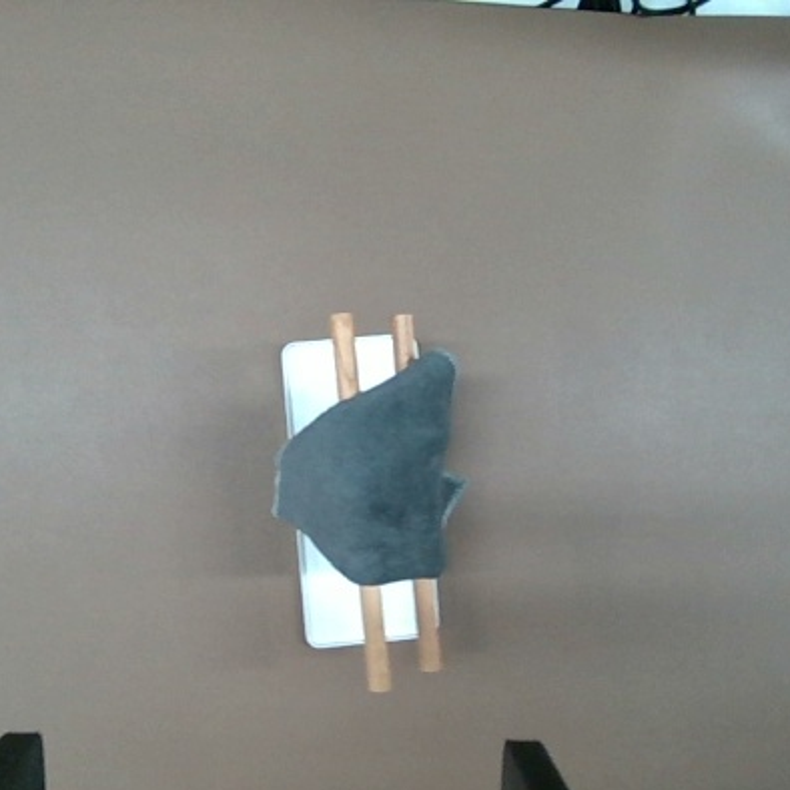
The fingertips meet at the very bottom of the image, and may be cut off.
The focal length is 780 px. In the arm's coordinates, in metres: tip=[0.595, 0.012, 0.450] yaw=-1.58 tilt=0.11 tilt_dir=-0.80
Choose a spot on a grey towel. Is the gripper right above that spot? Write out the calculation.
Grey towel: pixel (365, 486)
Going straight down, the gripper lands at: (270, 560)
Offset right in the image ≈ 0.059 m
Offset up in the image ≈ 0.060 m
Image right, in the arm's axes = (cos(yaw), sin(yaw)) = (cos(-1.58), sin(-1.58)) = (-0.009, -1.000)
Image up, in the arm's axes = (-sin(yaw), cos(yaw)) = (1.000, -0.009)
Move = offset right × image right + offset up × image up = 0.059 × (-0.009, -1.000) + 0.060 × (1.000, -0.009) = (0.059, -0.060) m
Goal = tip + move = (0.595, 0.012) + (0.059, -0.060) = (0.654, -0.048) m
Distance to move = √(0.059² + (-0.060)²) = 0.084 m
Lined up (within 0.02 m)? 0.084 ≥ 0.02, so no
